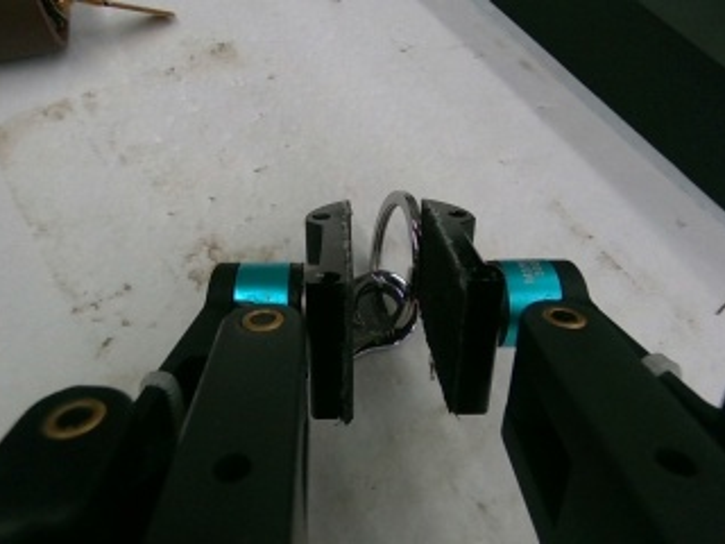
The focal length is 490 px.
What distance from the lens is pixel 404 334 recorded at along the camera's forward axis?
0.108m

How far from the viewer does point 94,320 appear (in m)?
0.110

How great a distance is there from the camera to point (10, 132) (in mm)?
131

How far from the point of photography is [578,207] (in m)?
0.140

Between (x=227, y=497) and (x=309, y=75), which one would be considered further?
(x=309, y=75)

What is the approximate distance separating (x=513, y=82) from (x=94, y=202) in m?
0.131

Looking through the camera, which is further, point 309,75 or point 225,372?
point 309,75

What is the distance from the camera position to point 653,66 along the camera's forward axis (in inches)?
5.60

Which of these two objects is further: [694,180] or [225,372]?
[694,180]

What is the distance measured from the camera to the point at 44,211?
12.1 centimetres

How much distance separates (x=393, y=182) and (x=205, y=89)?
0.064 m

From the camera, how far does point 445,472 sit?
0.103 m

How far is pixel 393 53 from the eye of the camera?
0.162 m

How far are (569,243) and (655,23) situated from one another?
65 millimetres

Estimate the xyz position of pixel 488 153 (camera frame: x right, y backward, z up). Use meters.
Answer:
(0.037, -0.146, 0.035)

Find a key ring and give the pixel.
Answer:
(388, 266)

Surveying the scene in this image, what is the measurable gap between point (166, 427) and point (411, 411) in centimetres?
5.8

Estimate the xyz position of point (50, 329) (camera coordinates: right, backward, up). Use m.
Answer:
(-0.070, -0.107, -0.013)
